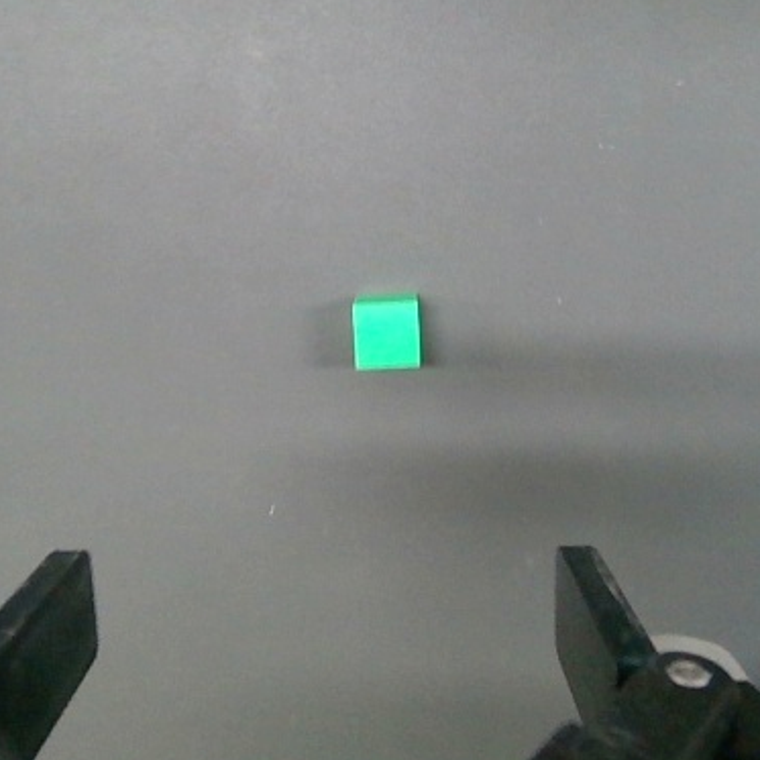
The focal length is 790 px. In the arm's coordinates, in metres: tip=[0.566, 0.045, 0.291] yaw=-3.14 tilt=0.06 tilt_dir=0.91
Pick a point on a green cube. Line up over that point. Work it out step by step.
Green cube: at (386, 322)
Going straight down, the gripper lands at: (375, 351)
Gap right in the picture ≈ 0.006 m
Gap up in the picture ≈ 0.016 m
Picture right, in the arm's axes = (cos(yaw), sin(yaw)) = (cos(-3.14), sin(-3.14)) = (-1.000, -0.002)
Picture up, in the arm's axes = (-sin(yaw), cos(yaw)) = (0.002, -1.000)
Move = gap right × picture right + gap up × picture up = 0.006 × (-1.000, -0.002) + 0.016 × (0.002, -1.000) = (-0.006, -0.016) m
New position = tip + move = (0.566, 0.045) + (-0.006, -0.016) = (0.560, 0.029) m
Length of the move = √((-0.006)² + (-0.016)²) = 0.017 m
Already lined up (within 0.02 m)? 0.017 < 0.02, so yes
